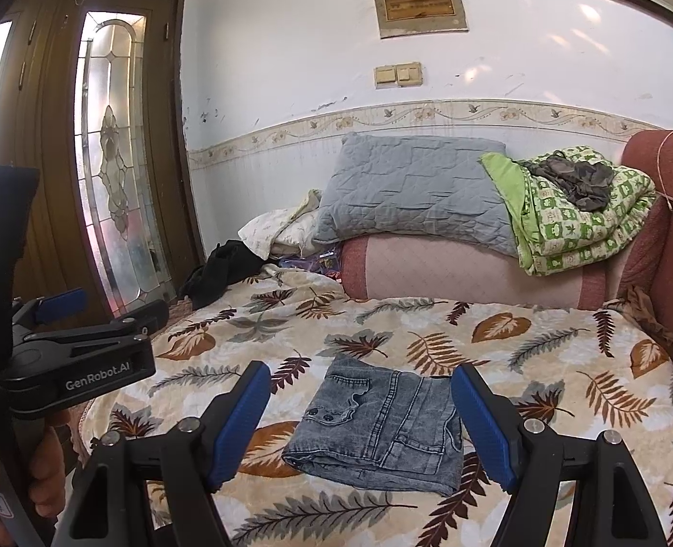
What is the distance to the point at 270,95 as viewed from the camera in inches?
43.12

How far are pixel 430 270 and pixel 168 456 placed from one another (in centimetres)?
78.2

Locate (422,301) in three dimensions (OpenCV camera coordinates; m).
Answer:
(0.234, 0.075, 0.789)

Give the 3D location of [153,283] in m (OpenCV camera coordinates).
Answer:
(-0.852, 0.036, 1.188)

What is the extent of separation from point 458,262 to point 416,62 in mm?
731

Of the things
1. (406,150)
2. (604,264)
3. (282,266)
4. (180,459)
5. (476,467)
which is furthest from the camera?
(282,266)

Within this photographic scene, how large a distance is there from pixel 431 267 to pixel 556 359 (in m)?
0.415

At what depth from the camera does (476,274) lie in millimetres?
723

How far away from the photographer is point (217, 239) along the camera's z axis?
1.495m

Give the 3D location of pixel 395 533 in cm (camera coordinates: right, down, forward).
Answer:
(6.0, 29.5, 23.7)

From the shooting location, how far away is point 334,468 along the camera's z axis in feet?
1.081

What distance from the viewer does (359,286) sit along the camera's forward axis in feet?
2.873

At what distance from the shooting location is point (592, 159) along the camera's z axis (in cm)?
56.7

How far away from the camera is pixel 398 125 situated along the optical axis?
94.4 centimetres

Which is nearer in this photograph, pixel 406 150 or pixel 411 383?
pixel 411 383

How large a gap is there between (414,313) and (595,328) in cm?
48.1

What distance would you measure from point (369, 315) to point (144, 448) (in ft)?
2.310

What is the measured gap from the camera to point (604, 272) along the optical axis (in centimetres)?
58.1

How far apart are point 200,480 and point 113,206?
1.324 m

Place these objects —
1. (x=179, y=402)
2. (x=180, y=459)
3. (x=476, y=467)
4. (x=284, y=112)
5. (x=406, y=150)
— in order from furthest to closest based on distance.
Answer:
1. (x=284, y=112)
2. (x=406, y=150)
3. (x=179, y=402)
4. (x=476, y=467)
5. (x=180, y=459)

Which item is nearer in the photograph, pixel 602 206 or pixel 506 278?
pixel 602 206

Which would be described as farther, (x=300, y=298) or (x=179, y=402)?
(x=300, y=298)

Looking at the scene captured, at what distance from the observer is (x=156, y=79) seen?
1.006m
